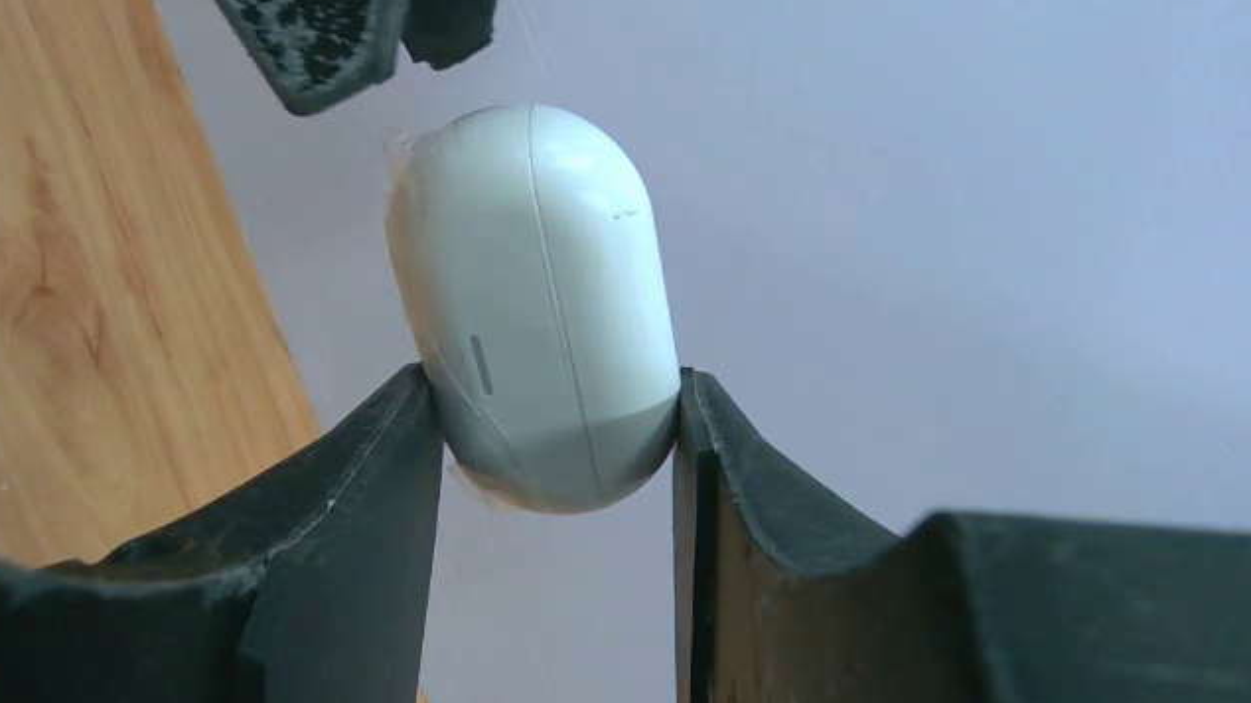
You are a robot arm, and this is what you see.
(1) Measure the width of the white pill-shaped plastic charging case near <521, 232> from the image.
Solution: 37 mm
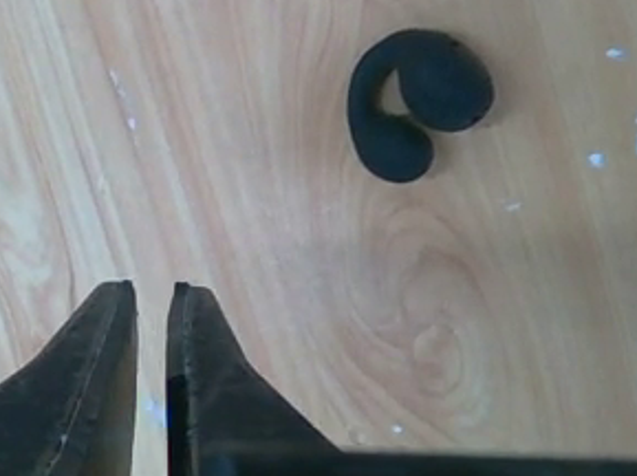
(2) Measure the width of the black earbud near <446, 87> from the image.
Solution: 26 mm
